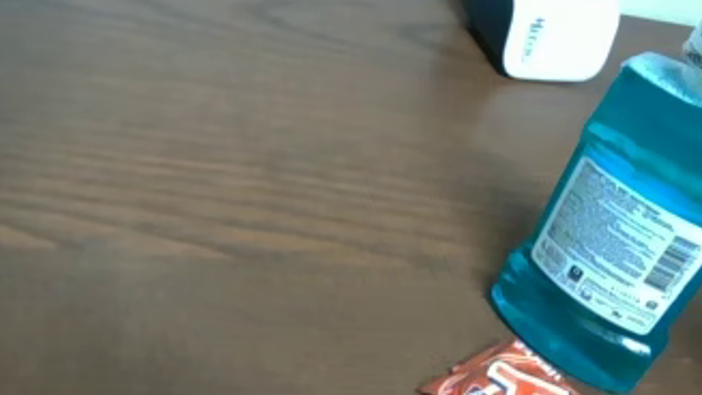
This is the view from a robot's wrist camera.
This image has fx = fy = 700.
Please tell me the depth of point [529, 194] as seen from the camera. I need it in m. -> 0.407 m
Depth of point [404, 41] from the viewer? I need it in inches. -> 20.6 in
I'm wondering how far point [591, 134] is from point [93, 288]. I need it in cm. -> 20.9 cm
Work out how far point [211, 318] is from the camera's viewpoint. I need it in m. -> 0.291 m
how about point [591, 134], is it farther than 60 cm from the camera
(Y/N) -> N
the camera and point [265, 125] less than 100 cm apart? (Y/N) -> Y
